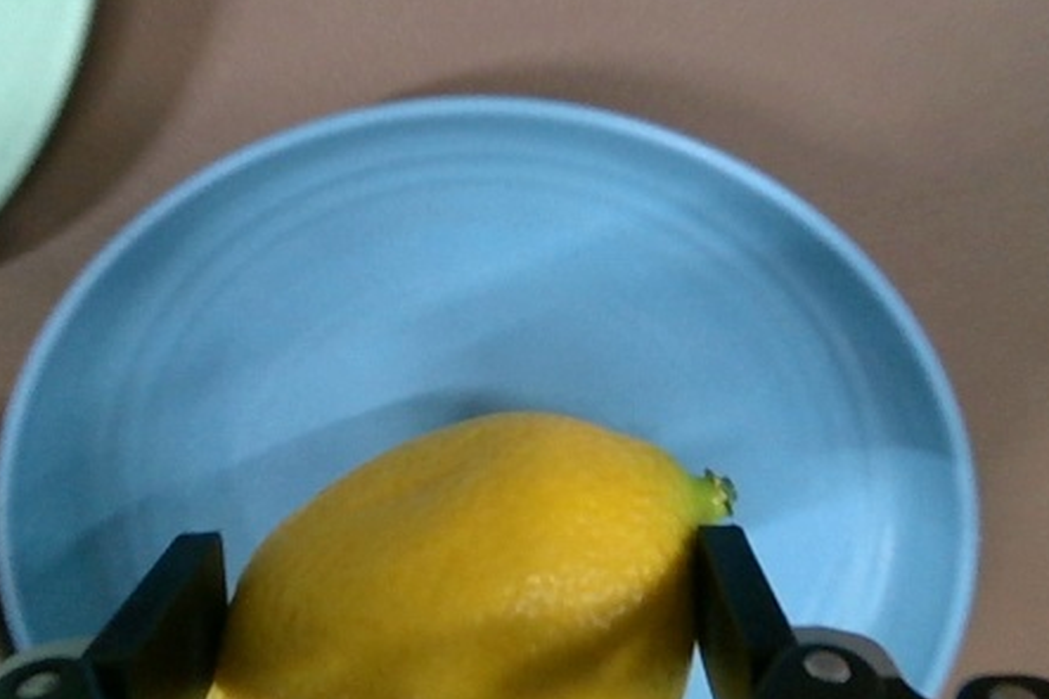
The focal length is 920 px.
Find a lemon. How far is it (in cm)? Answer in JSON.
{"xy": [458, 607], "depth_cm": 12.6}
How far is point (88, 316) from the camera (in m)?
0.175
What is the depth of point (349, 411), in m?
0.196
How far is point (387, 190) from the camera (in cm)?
17.7
